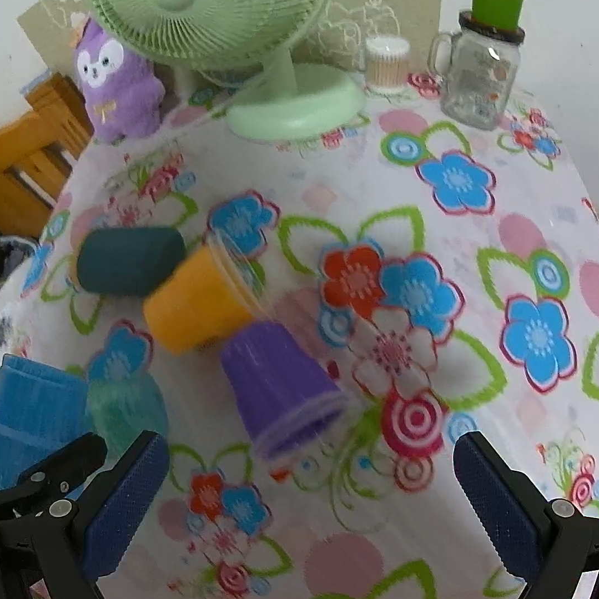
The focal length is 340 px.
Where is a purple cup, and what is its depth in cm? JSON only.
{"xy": [281, 391], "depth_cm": 19.0}
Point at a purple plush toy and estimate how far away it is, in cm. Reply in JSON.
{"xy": [117, 88], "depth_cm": 30.8}
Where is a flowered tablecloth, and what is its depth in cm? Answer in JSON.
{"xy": [508, 235], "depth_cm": 27.4}
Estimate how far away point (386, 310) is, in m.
0.27
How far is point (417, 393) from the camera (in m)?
0.24
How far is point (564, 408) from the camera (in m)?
0.22
